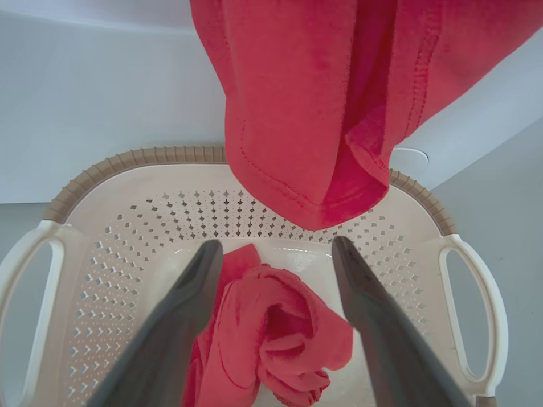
Question: Does the spot at pixel 115,130 lie beyond 40 centimeters of the camera? Write 1 for yes and 0 for no.
Answer: 0

Question: How far away does the spot at pixel 155,44 sit from the point where this was shot? Tell me briefly.
Answer: The z-distance from the camera to the spot at pixel 155,44 is 16.1 centimeters.

Question: Range to the spot at pixel 6,113? Tell me briefly.
Answer: Seen from the camera, the spot at pixel 6,113 lies at a depth of 19.6 centimeters.

